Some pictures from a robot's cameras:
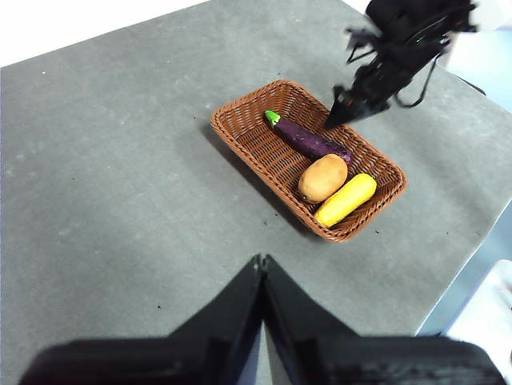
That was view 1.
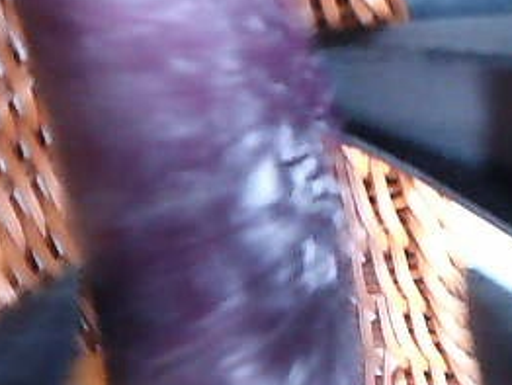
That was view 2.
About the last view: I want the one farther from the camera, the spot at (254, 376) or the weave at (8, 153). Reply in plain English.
The weave at (8, 153) lies farther out.
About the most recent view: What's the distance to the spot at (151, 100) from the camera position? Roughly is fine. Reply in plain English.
It's 112 mm away.
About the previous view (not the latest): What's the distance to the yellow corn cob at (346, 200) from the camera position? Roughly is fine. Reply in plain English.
It's about 542 mm away.
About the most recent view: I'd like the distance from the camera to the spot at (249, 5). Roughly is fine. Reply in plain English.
Somewhere near 121 mm.
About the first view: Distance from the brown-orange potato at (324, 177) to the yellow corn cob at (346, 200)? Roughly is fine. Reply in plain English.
Straight line: 47 mm.
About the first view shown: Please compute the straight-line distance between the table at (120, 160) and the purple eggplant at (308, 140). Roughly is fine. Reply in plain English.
They're about 309 mm apart.
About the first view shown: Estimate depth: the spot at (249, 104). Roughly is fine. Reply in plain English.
Close to 619 mm.
